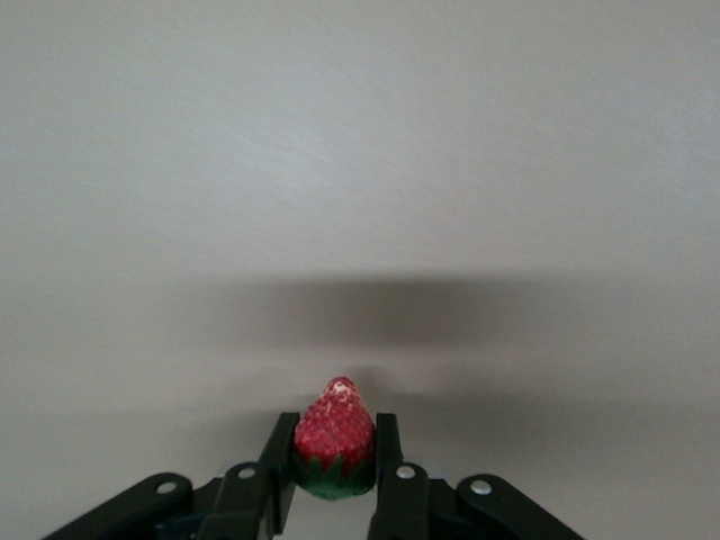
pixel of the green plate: not visible
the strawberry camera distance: 5.4 inches
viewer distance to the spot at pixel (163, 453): 7.9 inches
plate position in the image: no plate in this image
